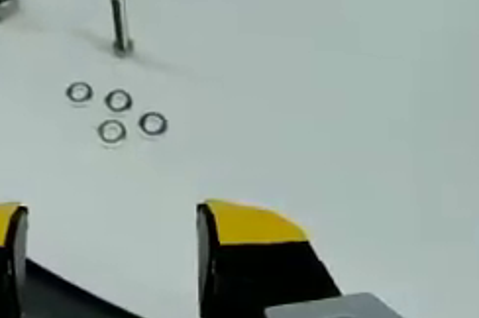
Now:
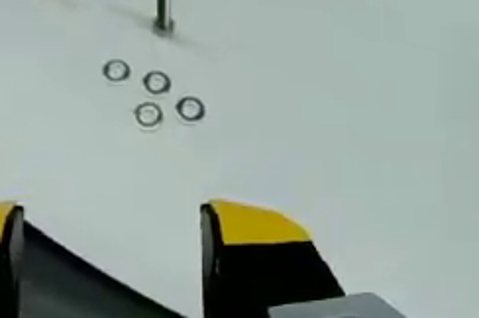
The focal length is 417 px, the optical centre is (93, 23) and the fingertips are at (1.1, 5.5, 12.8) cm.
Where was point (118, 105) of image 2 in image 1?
[82, 124]
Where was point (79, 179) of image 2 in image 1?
[49, 199]
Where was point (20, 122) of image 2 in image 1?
out of view
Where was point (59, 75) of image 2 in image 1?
[24, 100]
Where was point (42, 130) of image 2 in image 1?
[10, 154]
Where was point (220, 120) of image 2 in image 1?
[184, 133]
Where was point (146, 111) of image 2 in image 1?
[110, 129]
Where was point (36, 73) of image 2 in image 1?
[2, 100]
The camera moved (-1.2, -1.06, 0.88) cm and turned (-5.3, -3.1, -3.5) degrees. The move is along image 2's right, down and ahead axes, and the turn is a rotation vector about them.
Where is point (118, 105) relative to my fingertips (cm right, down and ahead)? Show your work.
Match in image 1: (82, 124)
Lens distortion: too large to triangulate
Depth by eye ≈ 27.7 cm
Right of the camera = (x - centre x) · depth / focal length = (118 - 93) · 27.7 / 417 = 1.7 cm
Down from the camera = (y - centre y) · depth / focal length = (105 - 23) · 27.7 / 417 = 5.4 cm
Offset = (right, down, depth) - fingertips = (1.7, 5.4, 27.7) - (1.1, 5.5, 12.8) = (0.6, -0.1, 14.9) cm
Would closing now pinch that exact spot? no
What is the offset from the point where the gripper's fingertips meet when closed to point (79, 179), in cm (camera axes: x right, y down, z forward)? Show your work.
Match in image 1: (49, 199)
Lens distortion: too large to triangulate
Depth by eye ≈ 24.9 cm
Right of the camera ≈ -0.9 cm
Down from the camera ≈ 9.8 cm
Offset = (right, down, depth) - fingertips = (-0.9, 9.8, 24.9) - (1.1, 5.5, 12.8) = (-2.0, 4.3, 12.1) cm
Would closing now pinch that exact spot? no
